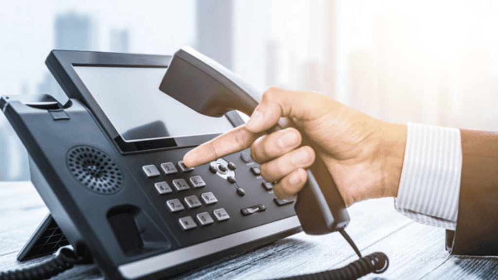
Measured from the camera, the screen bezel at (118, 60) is 0.638 metres away.
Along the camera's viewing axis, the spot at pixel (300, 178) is 0.590 metres out.
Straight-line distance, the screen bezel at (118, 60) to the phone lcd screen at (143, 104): 0.048 metres.
